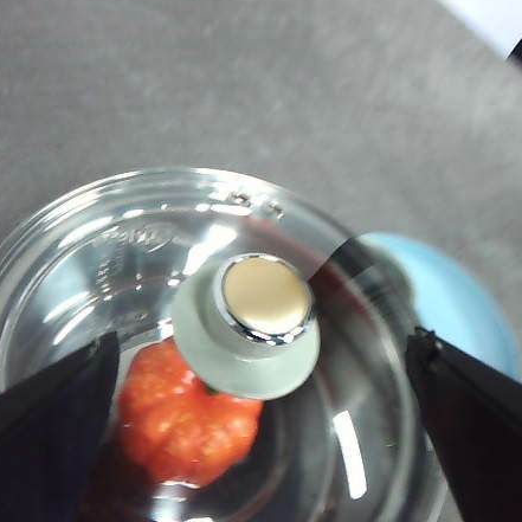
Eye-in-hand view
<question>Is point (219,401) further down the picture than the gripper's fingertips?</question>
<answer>yes</answer>
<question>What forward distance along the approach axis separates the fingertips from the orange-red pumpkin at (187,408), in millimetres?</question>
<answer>107 mm</answer>
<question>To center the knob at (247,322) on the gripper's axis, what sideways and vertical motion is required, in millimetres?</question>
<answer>left 7 mm, down 36 mm</answer>
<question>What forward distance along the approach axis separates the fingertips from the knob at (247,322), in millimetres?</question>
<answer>76 mm</answer>
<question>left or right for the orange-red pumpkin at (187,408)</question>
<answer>left</answer>
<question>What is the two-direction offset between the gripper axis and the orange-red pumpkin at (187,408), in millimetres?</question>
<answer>left 39 mm, down 102 mm</answer>
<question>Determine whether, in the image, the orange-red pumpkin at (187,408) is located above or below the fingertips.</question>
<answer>below</answer>
